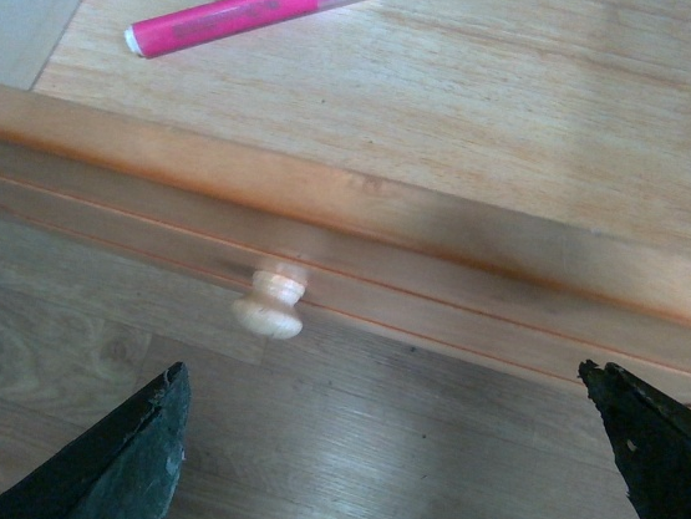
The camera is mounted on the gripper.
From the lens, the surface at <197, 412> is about 19.2in away.
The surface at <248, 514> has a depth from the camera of 17.9in.
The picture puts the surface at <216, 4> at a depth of 9.7in.
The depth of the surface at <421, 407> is 18.5in.
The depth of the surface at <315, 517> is 17.7in.
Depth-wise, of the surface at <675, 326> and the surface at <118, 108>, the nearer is the surface at <675, 326>.
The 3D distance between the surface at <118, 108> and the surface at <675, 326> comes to 9.7in.
